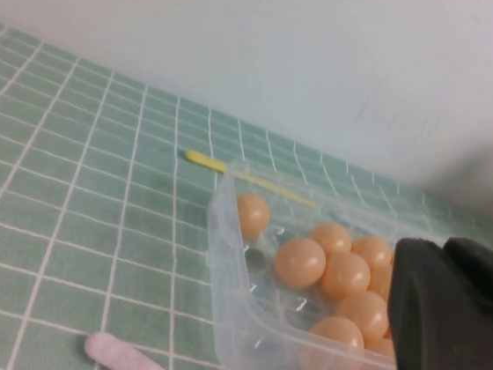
Q: Tell me how wide the egg near x=301, y=259 is.
Options: 46 millimetres | 24 millimetres
A: 46 millimetres
Q: Please tell me the depth of the egg near x=301, y=259 as seen from the camera.
Options: 479 millimetres | 877 millimetres
A: 479 millimetres
